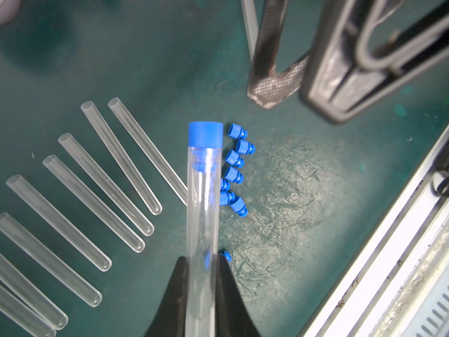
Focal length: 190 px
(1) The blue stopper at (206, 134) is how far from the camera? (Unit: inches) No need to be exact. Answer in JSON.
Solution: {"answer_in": 3}
